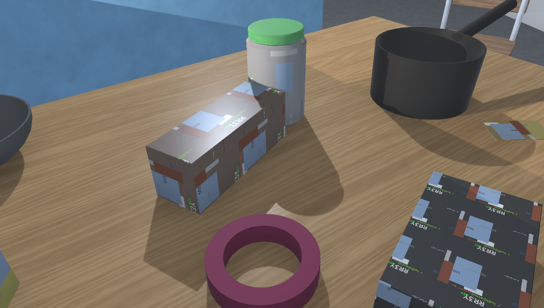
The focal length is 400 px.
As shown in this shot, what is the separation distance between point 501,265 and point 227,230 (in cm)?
24.8

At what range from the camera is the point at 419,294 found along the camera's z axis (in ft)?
0.99

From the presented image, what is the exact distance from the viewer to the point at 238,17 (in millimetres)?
1102

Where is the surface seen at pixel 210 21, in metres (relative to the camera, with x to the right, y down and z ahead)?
(-0.164, -0.352, 1.058)

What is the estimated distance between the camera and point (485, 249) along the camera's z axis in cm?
33.8

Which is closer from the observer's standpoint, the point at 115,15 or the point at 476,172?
the point at 476,172

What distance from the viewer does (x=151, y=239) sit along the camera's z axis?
0.43 m

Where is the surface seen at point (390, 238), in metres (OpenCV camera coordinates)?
(0.127, 0.091, 0.429)

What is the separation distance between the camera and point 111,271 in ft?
1.31

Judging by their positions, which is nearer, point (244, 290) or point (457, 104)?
point (244, 290)

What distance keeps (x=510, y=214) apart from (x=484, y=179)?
145 millimetres

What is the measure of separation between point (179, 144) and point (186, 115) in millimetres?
217

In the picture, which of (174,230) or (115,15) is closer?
(174,230)

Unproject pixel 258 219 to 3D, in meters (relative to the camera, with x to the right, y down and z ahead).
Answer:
(-0.015, 0.070, 0.422)

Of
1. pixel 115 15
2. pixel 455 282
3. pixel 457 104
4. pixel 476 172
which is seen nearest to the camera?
pixel 455 282

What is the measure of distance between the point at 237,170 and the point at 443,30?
18.17 inches

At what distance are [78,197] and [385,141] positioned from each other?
1.386 feet

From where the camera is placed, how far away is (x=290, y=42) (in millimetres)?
545

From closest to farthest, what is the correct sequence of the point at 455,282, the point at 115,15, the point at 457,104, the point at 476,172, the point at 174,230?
the point at 455,282 → the point at 174,230 → the point at 476,172 → the point at 457,104 → the point at 115,15

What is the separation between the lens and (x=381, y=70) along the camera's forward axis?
64.2cm

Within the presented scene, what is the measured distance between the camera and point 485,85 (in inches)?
28.78

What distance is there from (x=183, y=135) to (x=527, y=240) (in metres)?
0.36

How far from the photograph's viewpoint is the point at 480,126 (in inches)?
24.12
